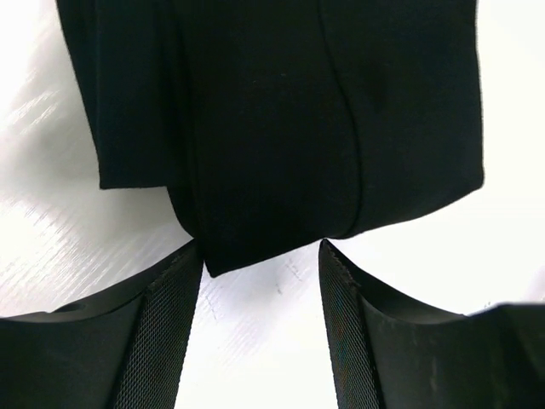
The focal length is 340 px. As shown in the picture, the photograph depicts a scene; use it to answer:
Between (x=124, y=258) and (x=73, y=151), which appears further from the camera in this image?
(x=124, y=258)

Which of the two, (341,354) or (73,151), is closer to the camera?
(341,354)

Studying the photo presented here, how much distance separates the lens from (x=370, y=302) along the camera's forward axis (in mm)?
79

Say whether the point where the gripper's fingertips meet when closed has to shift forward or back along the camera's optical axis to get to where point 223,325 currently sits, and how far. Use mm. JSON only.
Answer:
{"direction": "forward", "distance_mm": 44}

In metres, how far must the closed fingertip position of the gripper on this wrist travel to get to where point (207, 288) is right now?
0.053

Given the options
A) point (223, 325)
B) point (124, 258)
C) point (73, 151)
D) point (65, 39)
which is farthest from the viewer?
point (223, 325)

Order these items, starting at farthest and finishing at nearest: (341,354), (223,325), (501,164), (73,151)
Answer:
(501,164)
(223,325)
(73,151)
(341,354)

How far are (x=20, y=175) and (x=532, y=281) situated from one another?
40.2 centimetres

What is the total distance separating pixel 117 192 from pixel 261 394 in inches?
6.22

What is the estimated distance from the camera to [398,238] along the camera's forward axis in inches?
9.05

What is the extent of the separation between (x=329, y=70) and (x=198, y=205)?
0.076 m

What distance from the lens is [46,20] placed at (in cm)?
12.7

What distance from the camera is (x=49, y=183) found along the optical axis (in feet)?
0.465

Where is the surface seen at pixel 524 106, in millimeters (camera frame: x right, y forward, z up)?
(187, 246, 75)

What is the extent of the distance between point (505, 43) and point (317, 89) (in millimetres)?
175

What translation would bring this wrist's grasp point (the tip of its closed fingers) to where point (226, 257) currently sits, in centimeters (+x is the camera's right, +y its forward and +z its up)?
(-1.2, -1.6, -0.3)

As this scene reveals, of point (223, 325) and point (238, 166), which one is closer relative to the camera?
point (238, 166)

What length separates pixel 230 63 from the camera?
12.0 cm

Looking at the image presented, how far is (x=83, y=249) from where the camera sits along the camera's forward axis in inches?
6.04

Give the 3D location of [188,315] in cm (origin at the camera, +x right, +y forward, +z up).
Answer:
(-3.1, 12.4, -4.0)

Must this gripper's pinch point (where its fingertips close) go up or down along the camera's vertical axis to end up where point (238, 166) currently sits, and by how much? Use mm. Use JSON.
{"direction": "up", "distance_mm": 32}

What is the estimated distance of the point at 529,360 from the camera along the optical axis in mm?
32

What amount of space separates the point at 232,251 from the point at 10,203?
96 millimetres

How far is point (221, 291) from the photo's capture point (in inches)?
7.38

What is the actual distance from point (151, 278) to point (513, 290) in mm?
335

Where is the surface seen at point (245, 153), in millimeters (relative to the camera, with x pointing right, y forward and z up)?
(-10, 126, 20)

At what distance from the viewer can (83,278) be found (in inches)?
6.18
